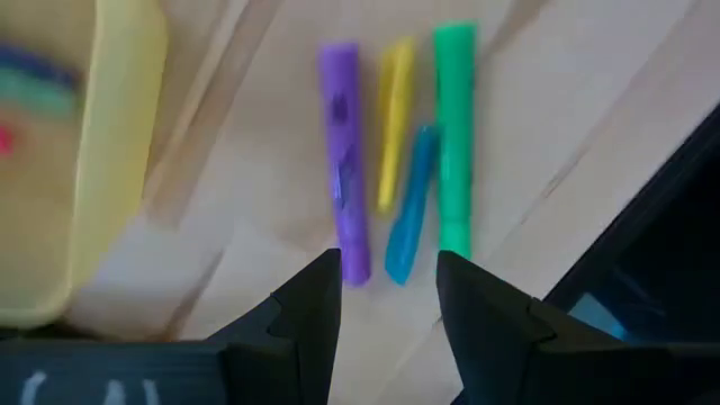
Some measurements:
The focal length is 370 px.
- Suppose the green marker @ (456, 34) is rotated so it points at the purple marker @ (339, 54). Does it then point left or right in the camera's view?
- Left.
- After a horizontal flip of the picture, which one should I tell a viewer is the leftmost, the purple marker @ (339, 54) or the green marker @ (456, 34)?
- The green marker.
